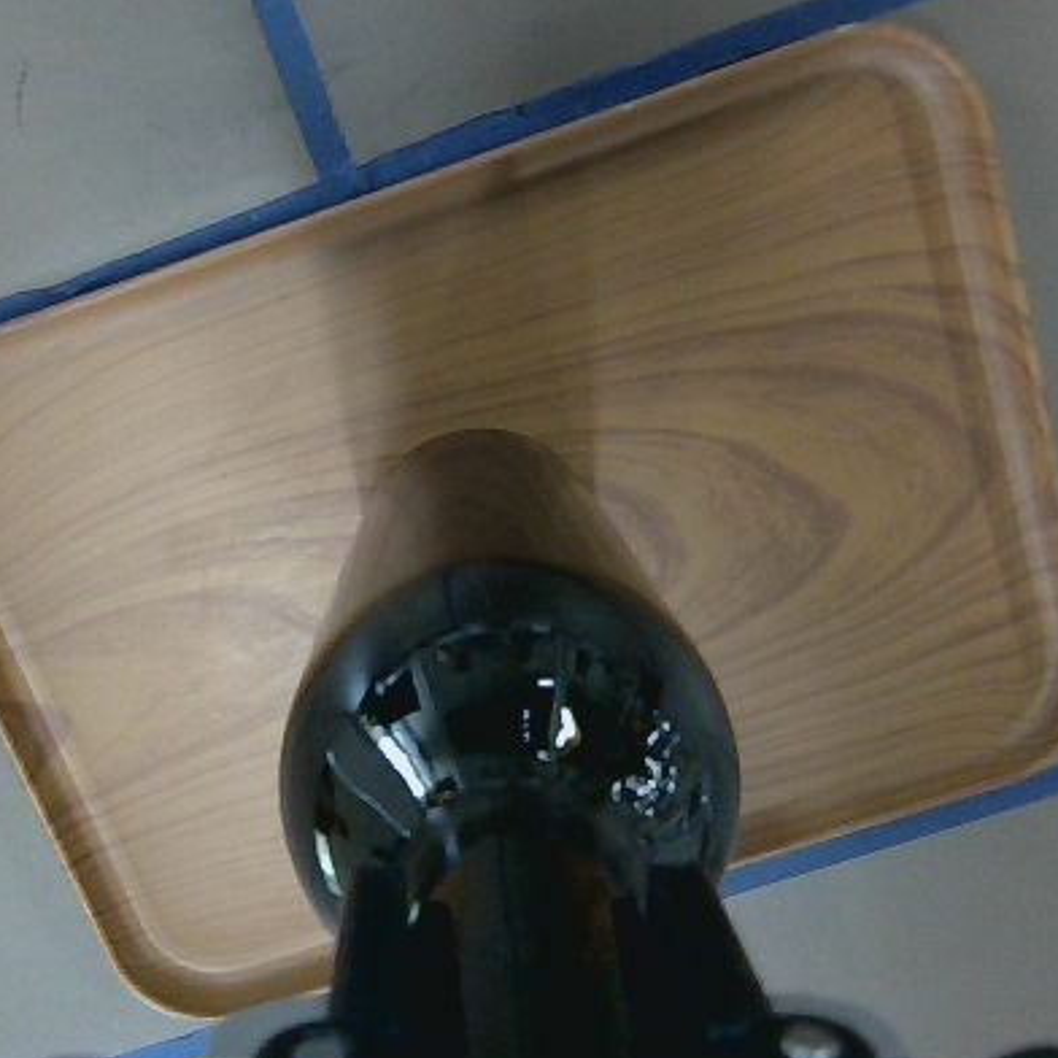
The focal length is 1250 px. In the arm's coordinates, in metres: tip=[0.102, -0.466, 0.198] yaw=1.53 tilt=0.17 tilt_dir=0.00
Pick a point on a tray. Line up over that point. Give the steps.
Tray: at (735, 290)
Where the gripper would land: (466, 504)
Gap right in the picture ~ 0.074 m
Gap up in the picture ~ 0.060 m
Picture right, in the arm's axes = (cos(yaw), sin(yaw)) = (cos(1.53), sin(1.53)) = (0.041, 0.999)
Picture up, in the arm's axes = (-sin(yaw), cos(yaw)) = (-0.999, 0.041)
Move = gap right * picture right + gap up * picture up = 0.074 * (0.041, 0.999) + 0.060 * (-0.999, 0.041) = (-0.057, 0.076) m
Goal = tip + move = (0.102, -0.466) + (-0.057, 0.076) = (0.045, -0.390) m
Distance to move = sqrt((-0.057)**2 + 0.076**2) = 0.095 m
Lined up to begin with (within 0.02 m)? 0.095 >= 0.02, so no
